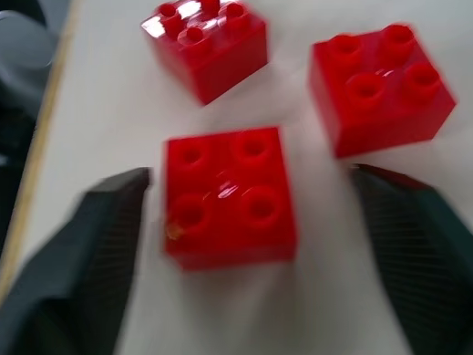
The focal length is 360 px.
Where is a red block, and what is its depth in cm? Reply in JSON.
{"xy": [208, 38], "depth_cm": 11.3}
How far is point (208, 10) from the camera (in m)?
0.124
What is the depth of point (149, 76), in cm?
14.2
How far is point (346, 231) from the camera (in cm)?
10.2
